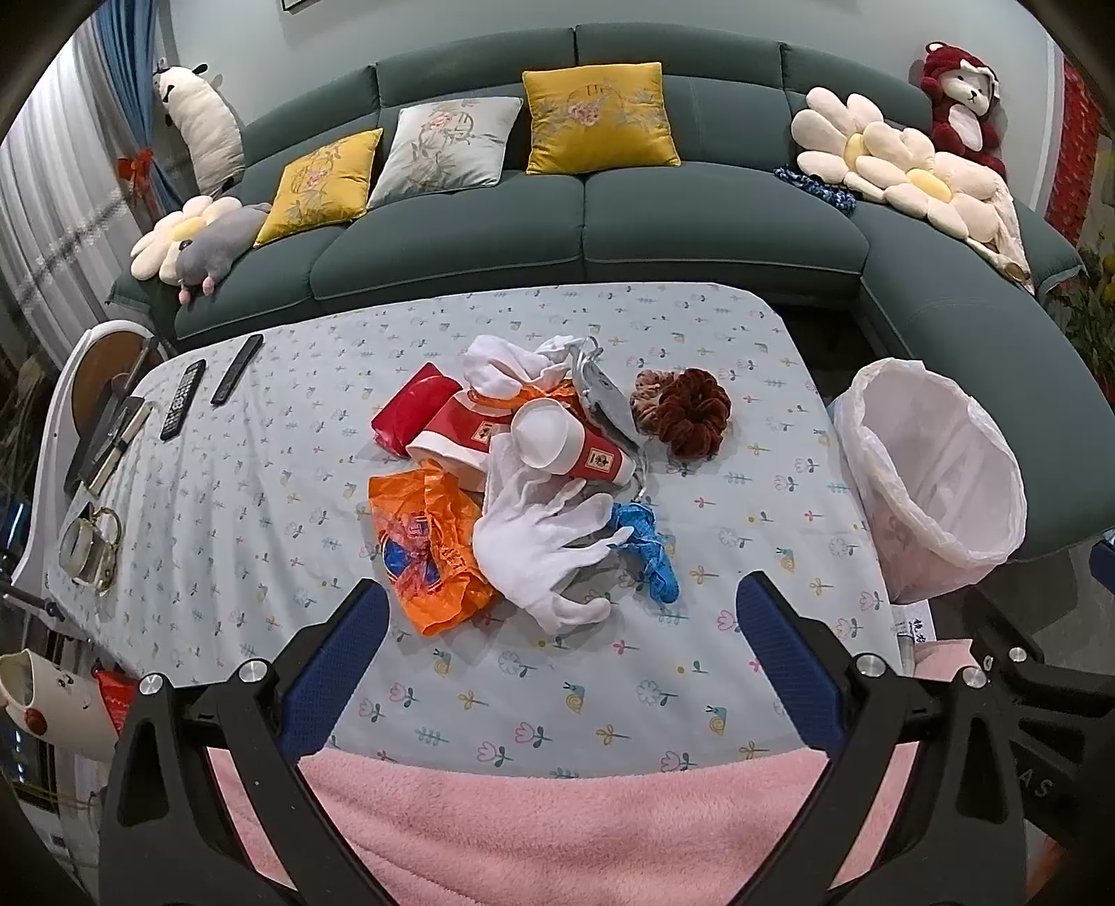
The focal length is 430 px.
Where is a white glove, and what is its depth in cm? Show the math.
Location: (524, 530)
Edge pixels: (507, 598), (578, 479)
Size in pixels = √((578 - 507)² + (598 - 479)²) = 139 px
Real size ≈ 9.8 cm
Distance from the camera = focal length × real size / size in pixels = 430 × 9.8 / 139 = 30.3 cm
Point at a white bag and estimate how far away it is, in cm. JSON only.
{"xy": [919, 448], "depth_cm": 41.4}
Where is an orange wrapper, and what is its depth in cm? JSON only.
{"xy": [424, 517], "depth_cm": 33.8}
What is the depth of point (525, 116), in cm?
101.6
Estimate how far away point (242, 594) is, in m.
0.311
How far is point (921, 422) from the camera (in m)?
0.400
